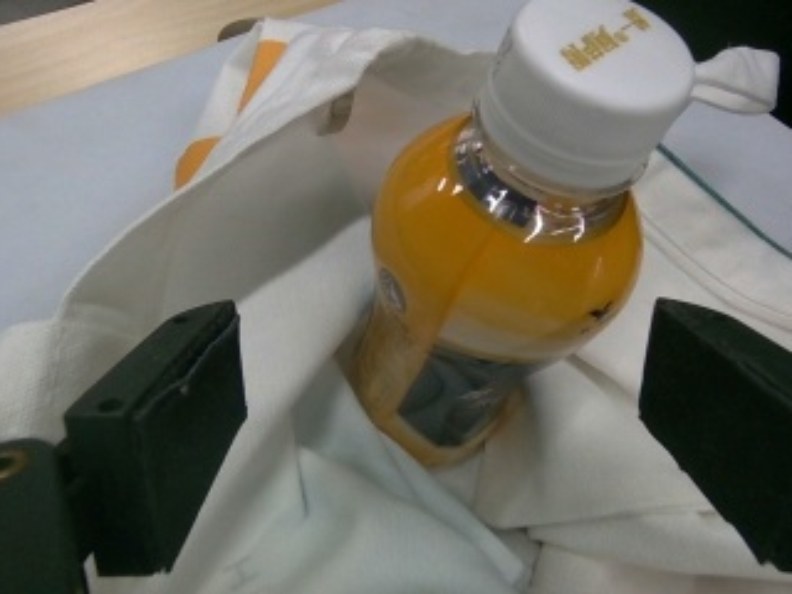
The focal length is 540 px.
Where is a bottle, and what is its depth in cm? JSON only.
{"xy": [508, 228], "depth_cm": 9.8}
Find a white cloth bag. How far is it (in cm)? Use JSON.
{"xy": [570, 513], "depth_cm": 16.6}
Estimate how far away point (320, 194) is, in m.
0.174
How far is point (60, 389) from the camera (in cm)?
10.7
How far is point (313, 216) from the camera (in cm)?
17.3
